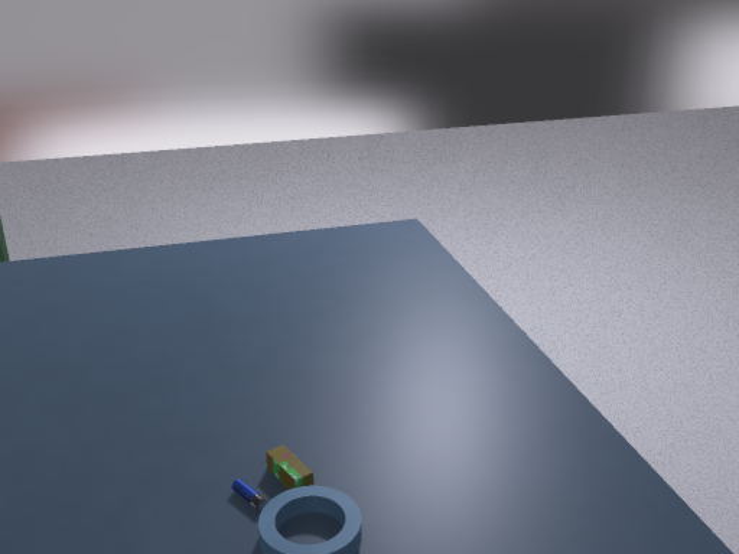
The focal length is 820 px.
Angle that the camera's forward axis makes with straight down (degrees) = 65
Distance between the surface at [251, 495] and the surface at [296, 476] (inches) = 2
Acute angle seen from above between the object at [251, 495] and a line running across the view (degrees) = 46
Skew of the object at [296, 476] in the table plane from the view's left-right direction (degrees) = 54
